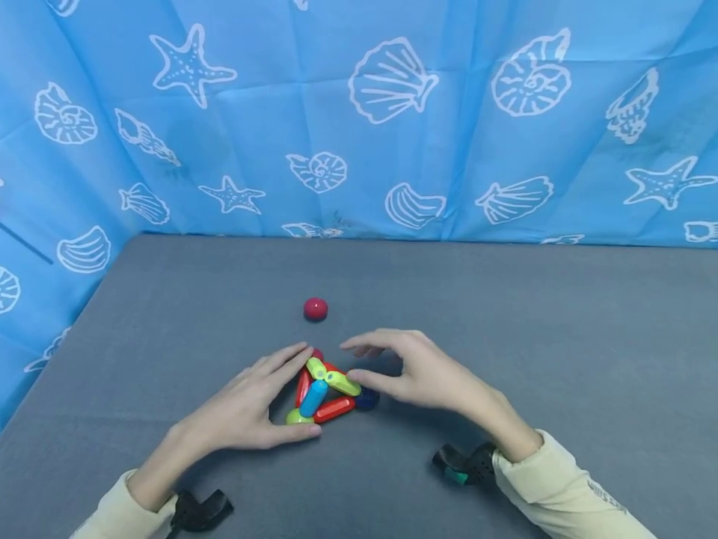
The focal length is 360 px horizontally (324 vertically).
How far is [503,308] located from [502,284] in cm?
4.8

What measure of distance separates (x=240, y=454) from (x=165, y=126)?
1.577 ft

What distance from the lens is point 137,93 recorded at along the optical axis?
16.80 inches

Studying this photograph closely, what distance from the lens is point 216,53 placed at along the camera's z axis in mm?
382

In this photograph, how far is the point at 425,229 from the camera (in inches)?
23.06

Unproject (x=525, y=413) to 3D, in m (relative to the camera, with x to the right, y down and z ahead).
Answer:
(0.188, 0.182, 0.429)

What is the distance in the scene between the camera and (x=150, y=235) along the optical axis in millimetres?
664

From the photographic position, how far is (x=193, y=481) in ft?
1.254

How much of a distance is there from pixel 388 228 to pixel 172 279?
388 mm

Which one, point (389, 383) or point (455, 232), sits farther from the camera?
point (455, 232)

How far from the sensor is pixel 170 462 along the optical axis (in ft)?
1.029

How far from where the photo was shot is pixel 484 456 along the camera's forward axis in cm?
34.2

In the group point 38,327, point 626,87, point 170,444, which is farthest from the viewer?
point 38,327

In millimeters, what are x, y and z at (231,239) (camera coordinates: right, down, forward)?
(-242, -63, 650)

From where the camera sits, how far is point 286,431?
1.214 ft

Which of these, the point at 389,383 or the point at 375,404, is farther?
the point at 375,404

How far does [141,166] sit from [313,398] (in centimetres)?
46.8

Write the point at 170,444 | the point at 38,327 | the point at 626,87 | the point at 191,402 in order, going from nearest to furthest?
the point at 170,444 → the point at 626,87 → the point at 191,402 → the point at 38,327

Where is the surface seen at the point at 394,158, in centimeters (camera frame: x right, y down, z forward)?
(4.7, -16.8, 49.0)

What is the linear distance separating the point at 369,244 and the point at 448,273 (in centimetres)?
14.6

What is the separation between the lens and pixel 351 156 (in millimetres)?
498

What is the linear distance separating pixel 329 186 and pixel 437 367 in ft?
1.073

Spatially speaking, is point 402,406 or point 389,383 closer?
point 389,383
